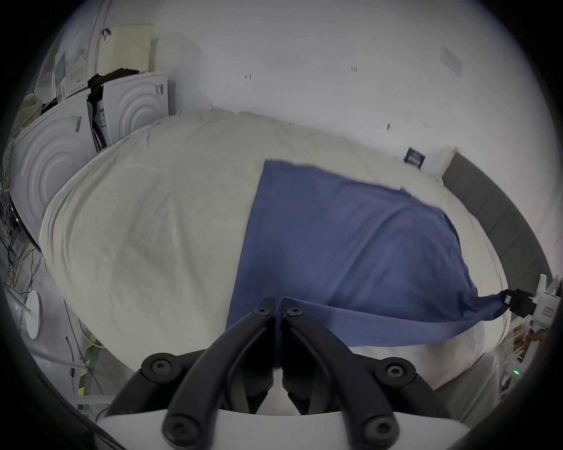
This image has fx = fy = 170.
Please identify which of point column 149, row 144 and point column 372, row 274 is nearest the camera.
point column 372, row 274
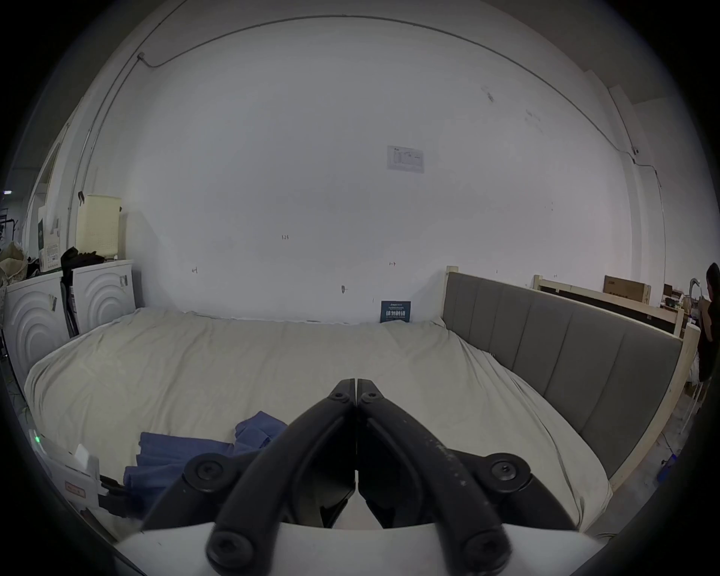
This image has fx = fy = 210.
Please identify which of point column 270, row 140 and point column 482, row 273 is nearest the camera.
point column 270, row 140
